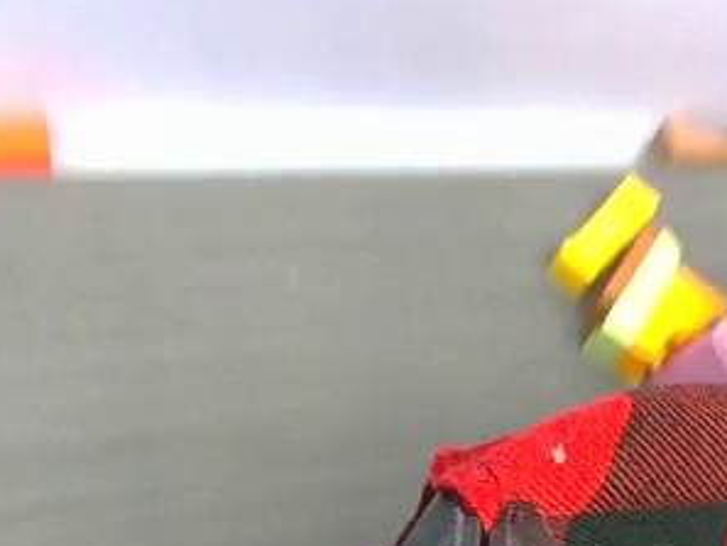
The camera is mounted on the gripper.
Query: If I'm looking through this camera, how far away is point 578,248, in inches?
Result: 24.4 in
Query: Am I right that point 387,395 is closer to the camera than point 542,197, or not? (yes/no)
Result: yes
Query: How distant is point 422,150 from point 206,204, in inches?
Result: 5.3 in
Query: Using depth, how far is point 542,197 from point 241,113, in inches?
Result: 7.4 in
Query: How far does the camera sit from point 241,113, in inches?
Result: 24.0 in
